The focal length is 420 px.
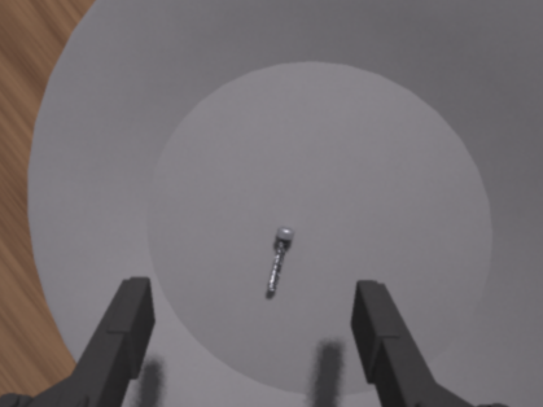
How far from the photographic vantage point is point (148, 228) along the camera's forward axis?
203mm

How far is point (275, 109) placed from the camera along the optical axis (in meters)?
0.178

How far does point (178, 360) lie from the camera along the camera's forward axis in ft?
0.687

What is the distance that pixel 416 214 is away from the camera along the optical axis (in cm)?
17.2

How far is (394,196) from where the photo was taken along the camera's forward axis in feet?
0.568

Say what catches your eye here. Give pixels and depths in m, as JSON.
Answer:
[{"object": "plate", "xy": [375, 173], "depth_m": 0.173}, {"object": "bolt", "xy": [280, 254], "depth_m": 0.184}]

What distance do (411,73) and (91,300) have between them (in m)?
0.181

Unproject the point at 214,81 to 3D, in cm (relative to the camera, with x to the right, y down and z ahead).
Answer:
(-2.5, -5.3, 18.0)

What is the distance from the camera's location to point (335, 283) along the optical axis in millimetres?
186

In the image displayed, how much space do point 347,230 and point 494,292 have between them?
0.061 meters

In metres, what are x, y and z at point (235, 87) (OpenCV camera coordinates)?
(-0.016, -0.050, 0.180)

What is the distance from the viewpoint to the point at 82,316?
20.7 cm

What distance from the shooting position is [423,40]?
15.5 centimetres
